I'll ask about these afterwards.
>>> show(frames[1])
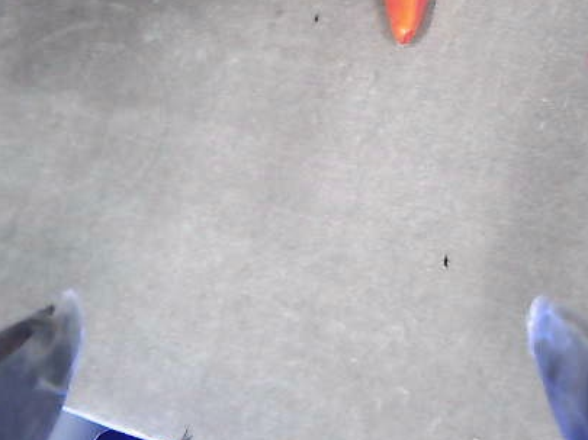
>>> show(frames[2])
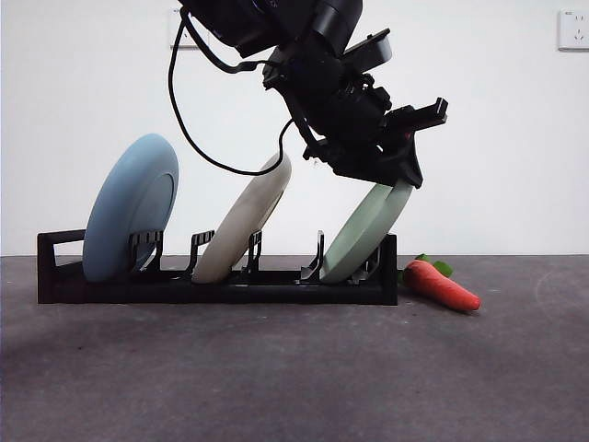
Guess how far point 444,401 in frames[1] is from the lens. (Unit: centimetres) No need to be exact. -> 32
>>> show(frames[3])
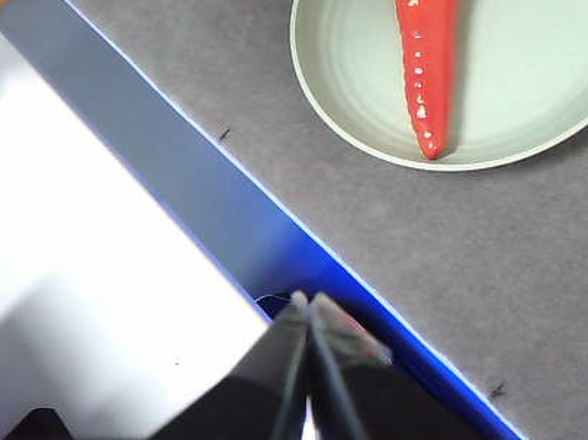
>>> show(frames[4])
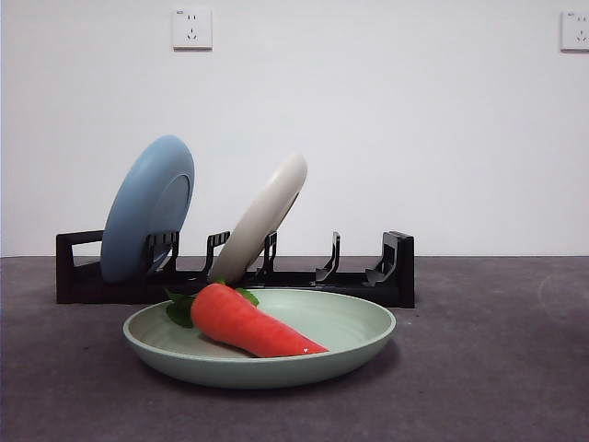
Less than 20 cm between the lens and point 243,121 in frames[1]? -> No
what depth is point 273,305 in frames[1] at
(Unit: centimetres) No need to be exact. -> 35
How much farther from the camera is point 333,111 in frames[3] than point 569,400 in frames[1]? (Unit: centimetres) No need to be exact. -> 25
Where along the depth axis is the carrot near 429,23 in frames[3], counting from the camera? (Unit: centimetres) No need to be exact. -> 35
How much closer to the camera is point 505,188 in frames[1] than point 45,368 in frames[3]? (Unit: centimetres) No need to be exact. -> 7
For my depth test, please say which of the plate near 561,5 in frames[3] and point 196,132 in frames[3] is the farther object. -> point 196,132 in frames[3]
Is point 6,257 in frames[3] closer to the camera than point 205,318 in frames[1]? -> No
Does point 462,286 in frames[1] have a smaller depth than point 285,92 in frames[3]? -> Yes
